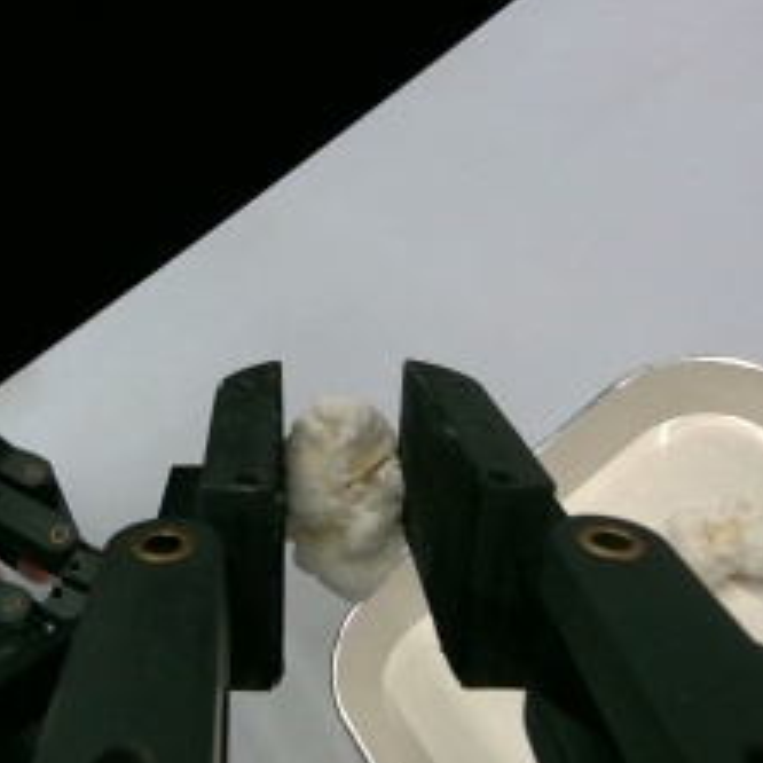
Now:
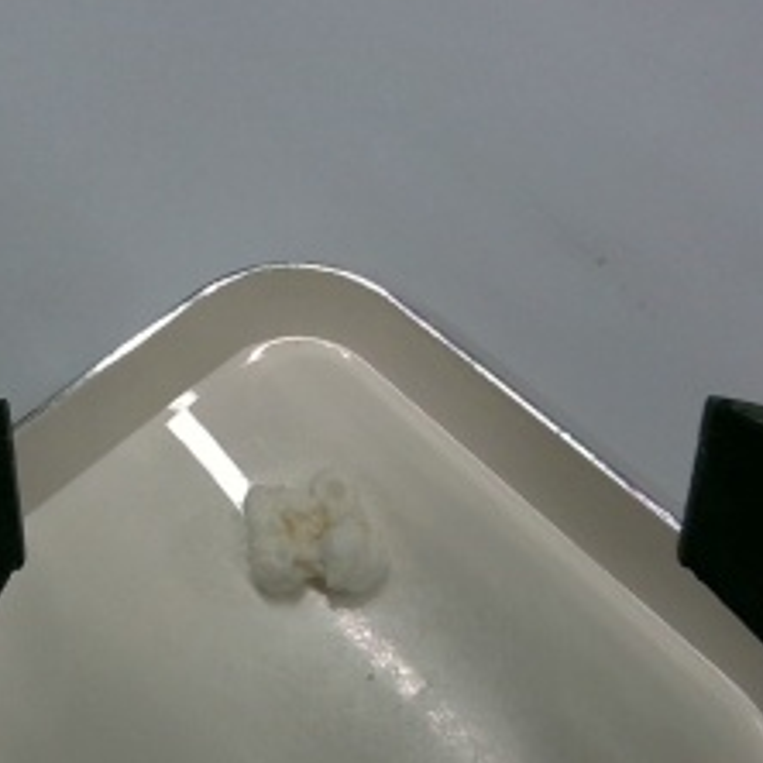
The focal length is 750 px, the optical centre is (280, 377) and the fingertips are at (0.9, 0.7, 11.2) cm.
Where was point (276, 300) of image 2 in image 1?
[672, 389]
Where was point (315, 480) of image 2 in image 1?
[725, 501]
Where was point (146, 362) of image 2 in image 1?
[578, 439]
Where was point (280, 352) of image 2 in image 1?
[680, 427]
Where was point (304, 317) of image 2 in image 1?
[697, 399]
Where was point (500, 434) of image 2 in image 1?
out of view
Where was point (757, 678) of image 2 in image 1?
out of view
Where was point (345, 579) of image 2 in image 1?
out of view
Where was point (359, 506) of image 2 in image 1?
out of view
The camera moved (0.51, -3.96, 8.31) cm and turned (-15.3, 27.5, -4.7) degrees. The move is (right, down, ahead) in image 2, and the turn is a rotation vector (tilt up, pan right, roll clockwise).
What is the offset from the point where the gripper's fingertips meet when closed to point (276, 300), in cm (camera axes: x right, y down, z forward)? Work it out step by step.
Match in image 1: (672, 389)
Lens distortion: small
Corrected for the turn = (672, 389) rotated by (15.3, -27.5, 4.7) degrees = (290, 207)
Shift in y = 207 − 300 = -93 px
Pixels from centre = 207 − 377 = -170 px
Depth = (focal length × move down − pixels from centre × move ahead) / shift = (750 × (-3.96) − (-170) × 8.31) / (-93) = (-2970 − (-1412.7)) / (-93) = -1557.3 / (-93) = 16.7 cm
Right of the camera = (x − centre x) × depth / focal length = (276 − 280) × 16.7 / 750 = -0.1 cm
Down from the camera = (y − centre y) × depth / focal length = (300 − 377) × 16.7 / 750 = -1.7 cm
Offset = (right, down, depth) − fingertips = (-0.1, -1.7, 16.7) − (0.9, 0.7, 11.2) = (-1.0, -2.4, 5.5) cm
Is that point where the fingertips would close? no
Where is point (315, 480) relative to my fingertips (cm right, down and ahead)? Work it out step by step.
Match in image 1: (725, 501)
Lens distortion: small
Corrected for the turn = (725, 501) rotated by (15.3, -27.5, 4.7) degrees = (316, 310)
Shift in y = 310 − 480 = -170 px
Pixels from centre = 310 − 377 = -67 px
Depth = (focal length × move down − pixels from centre × move ahead) / shift = (750 × (-3.96) − (-67) × 8.31) / (-170) = (-2970 − (-556.77)) / (-170) = -2413.23 / (-170) = 14.2 cm
Right of the camera = (x − centre x) × depth / focal length = (315 − 280) × 14.2 / 750 = 0.7 cm
Down from the camera = (y − centre y) × depth / focal length = (480 − 377) × 14.2 / 750 = 2.0 cm
Offset = (right, down, depth) − fingertips = (0.7, 2.0, 14.2) − (0.9, 0.7, 11.2) = (-0.2, 1.3, 3.0) cm
Is that point where the fingertips would close? no
